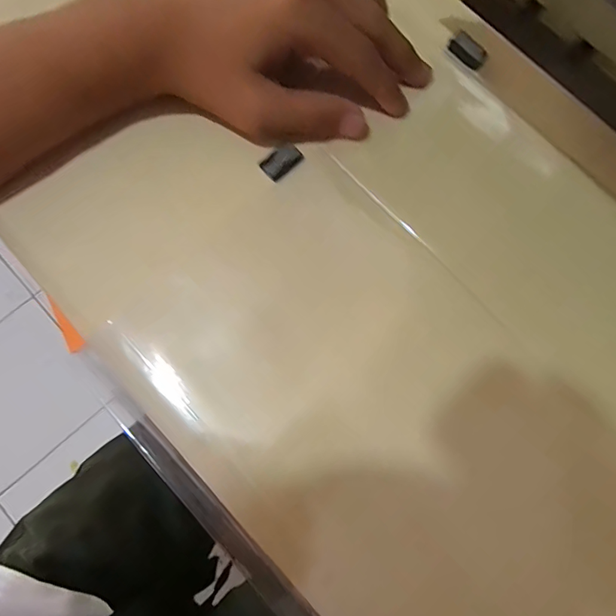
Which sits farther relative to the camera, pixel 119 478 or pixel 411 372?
pixel 119 478

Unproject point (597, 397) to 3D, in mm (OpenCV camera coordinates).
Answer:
(162, 50, 258)

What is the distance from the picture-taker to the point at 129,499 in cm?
44.8

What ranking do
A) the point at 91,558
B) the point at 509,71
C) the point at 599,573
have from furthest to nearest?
the point at 91,558, the point at 509,71, the point at 599,573

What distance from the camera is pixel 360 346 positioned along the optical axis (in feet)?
1.03

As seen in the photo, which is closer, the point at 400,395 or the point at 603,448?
the point at 603,448

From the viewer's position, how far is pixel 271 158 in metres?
0.25

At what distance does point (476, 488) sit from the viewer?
10.67 inches

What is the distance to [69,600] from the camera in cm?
40.6

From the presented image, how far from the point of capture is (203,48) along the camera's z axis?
0.727 feet

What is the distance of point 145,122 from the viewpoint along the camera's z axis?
0.844 ft

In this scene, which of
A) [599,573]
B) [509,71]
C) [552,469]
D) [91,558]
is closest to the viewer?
[599,573]

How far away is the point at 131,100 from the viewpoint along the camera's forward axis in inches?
9.68

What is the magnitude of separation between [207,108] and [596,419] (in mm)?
267

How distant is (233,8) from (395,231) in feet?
0.49

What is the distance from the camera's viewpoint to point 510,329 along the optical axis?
0.28 m

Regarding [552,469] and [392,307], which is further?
[392,307]

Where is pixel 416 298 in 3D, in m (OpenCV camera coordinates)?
(0.070, -0.006, 0.298)

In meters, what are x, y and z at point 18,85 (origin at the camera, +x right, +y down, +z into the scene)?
(-0.138, -0.106, 0.220)

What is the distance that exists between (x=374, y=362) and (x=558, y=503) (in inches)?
5.09

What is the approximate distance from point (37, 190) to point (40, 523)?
366 millimetres

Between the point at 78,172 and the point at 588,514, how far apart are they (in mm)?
330
